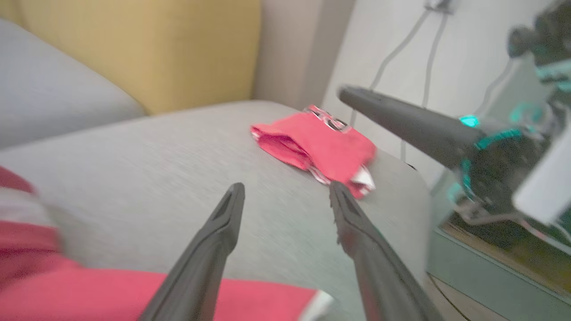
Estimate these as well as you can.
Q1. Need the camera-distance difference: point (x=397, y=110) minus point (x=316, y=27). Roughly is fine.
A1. -456 millimeters

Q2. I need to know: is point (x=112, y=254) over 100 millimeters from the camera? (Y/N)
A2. Y

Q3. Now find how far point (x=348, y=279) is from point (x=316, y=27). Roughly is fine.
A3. 675 millimeters

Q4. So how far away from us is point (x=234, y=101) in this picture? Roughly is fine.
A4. 616 millimeters

